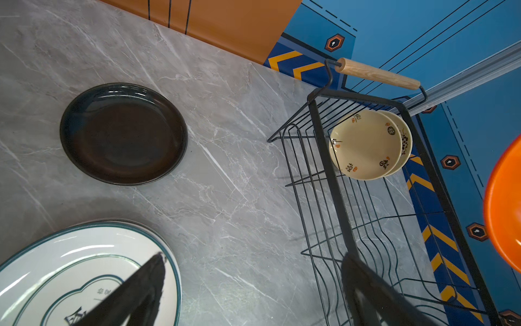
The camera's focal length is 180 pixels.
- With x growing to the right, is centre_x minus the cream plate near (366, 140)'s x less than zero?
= yes
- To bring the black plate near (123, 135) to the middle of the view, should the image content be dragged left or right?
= right
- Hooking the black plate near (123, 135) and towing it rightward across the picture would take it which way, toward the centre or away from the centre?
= toward the centre
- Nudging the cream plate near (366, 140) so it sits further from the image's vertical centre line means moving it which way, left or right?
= right
